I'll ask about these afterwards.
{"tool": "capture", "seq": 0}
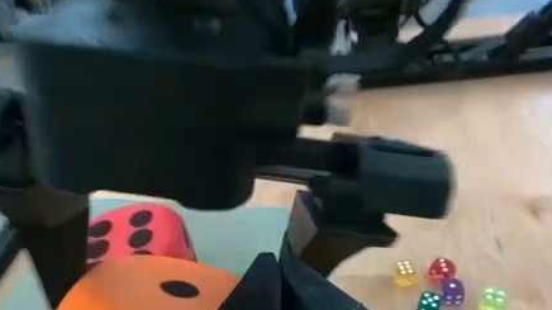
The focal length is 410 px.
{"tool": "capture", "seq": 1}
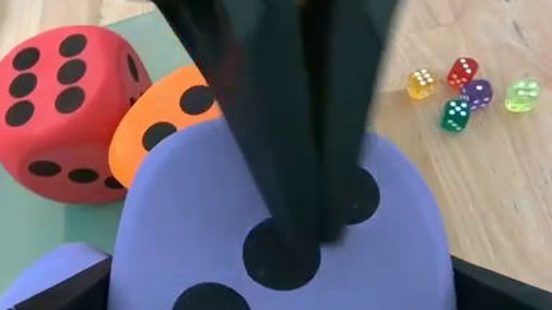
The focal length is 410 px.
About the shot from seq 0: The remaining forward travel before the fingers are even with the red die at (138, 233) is 14.2 cm.
